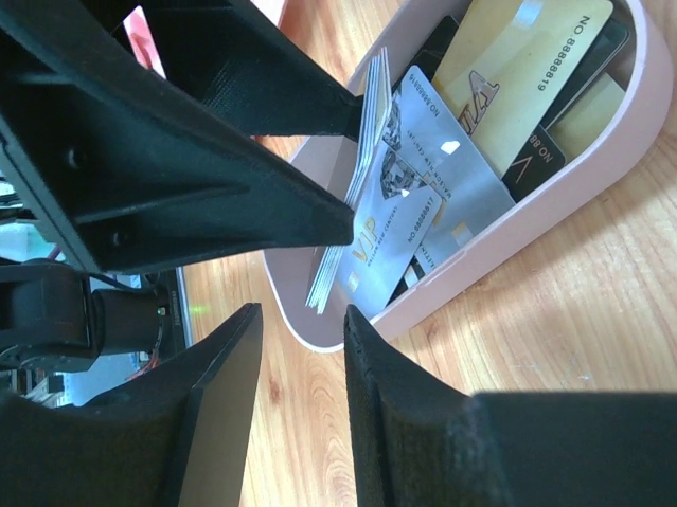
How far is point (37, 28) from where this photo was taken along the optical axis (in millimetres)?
89

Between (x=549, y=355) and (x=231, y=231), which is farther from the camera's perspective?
(x=549, y=355)

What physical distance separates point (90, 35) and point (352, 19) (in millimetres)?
205

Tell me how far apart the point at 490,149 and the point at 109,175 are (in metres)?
0.133

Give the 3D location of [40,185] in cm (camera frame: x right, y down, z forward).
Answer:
(-7.6, -1.7, 11.2)

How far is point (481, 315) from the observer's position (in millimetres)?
204

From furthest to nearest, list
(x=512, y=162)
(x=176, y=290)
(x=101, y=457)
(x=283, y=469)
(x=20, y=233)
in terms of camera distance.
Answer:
(x=20, y=233)
(x=176, y=290)
(x=283, y=469)
(x=512, y=162)
(x=101, y=457)

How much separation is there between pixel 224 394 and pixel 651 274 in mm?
147

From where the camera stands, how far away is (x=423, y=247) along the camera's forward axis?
0.202 m

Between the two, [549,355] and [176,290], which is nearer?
[549,355]

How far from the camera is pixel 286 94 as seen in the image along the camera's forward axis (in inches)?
6.65

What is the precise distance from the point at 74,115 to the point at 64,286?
0.978ft

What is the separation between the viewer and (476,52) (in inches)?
7.05

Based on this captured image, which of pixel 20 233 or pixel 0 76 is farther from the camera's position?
pixel 20 233

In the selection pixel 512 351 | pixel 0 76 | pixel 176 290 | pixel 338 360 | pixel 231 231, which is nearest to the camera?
pixel 0 76

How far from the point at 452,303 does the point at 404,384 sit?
0.139 meters

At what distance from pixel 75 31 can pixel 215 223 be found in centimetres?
6.1

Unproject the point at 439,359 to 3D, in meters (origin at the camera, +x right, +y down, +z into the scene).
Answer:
(0.048, 0.050, 0.219)

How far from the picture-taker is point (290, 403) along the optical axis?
30.2 cm

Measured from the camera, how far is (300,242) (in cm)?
14.2

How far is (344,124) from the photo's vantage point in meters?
0.176

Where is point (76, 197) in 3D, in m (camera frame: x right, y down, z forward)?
(-0.072, -0.015, 0.121)

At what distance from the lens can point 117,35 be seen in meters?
0.145
